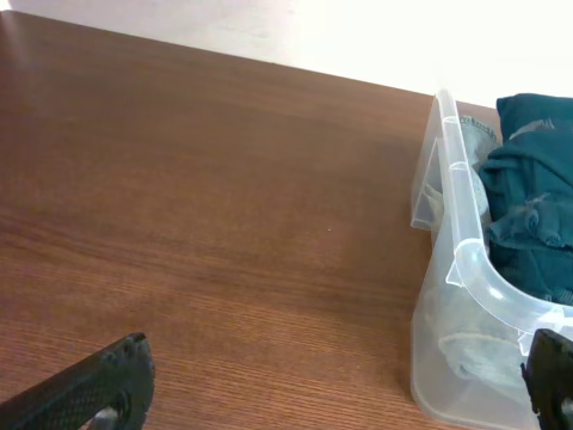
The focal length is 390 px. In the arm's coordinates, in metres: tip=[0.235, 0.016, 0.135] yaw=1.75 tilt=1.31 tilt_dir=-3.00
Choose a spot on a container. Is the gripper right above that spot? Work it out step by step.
Container: at (476, 320)
Where the gripper would land: below the picture
Error right in the picture: about 0.060 m
Error up in the picture: about 0.038 m
Picture right, in the arm's axes = (cos(yaw), sin(yaw)) = (cos(1.75), sin(1.75)) = (-0.178, 0.984)
Picture up, in the arm's axes = (-sin(yaw), cos(yaw)) = (-0.984, -0.178)
Move = error right * picture right + error up * picture up = 0.060 * (-0.178, 0.984) + 0.038 * (-0.984, -0.178) = (-0.048, 0.052) m
New position = tip + move = (0.235, 0.016) + (-0.048, 0.052) = (0.187, 0.068) m
Length of the move = sqrt((-0.048)^2 + 0.052^2) = 0.071 m
Lined up (within 0.02 m)? 0.071 >= 0.02, so no
